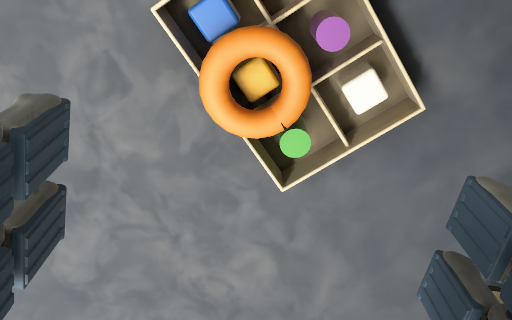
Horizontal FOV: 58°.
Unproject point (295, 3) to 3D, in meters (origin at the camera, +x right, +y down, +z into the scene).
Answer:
(0.026, -0.104, 0.310)

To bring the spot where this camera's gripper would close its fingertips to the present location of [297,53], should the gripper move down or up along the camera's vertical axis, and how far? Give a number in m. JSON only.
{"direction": "up", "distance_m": 0.083}

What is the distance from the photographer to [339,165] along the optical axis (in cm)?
37.9

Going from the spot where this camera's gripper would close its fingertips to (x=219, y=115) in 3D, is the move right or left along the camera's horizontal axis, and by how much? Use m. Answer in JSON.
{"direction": "left", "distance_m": 0.025}

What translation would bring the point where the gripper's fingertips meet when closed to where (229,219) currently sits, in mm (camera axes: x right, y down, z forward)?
(-24, 36, 251)

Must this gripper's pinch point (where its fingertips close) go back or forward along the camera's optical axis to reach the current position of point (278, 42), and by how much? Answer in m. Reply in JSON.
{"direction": "forward", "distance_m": 0.145}

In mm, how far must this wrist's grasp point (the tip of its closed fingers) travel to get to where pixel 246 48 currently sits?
167

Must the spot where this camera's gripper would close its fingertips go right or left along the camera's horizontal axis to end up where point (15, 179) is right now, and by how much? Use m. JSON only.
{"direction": "left", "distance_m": 0.060}

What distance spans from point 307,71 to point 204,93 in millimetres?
69

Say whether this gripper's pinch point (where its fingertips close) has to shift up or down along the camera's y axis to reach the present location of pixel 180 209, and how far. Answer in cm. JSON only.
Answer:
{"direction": "down", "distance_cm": 2.7}

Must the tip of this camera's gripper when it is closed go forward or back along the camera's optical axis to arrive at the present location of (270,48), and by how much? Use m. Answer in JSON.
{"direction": "forward", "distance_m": 0.146}

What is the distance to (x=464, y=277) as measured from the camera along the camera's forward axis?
0.14 m

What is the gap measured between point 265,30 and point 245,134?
69 mm

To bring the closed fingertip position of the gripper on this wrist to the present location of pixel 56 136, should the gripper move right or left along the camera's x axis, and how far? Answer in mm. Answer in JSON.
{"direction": "left", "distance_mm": 56}

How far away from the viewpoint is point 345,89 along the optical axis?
325mm

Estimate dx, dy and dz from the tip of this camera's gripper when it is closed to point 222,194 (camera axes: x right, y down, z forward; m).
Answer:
(-0.029, 0.014, 0.241)

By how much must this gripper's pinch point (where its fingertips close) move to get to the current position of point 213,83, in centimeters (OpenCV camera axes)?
(-2.9, -6.3, 15.0)

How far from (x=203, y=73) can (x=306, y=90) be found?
0.223 feet

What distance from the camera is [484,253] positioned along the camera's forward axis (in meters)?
0.13

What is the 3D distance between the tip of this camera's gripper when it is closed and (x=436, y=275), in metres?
0.06
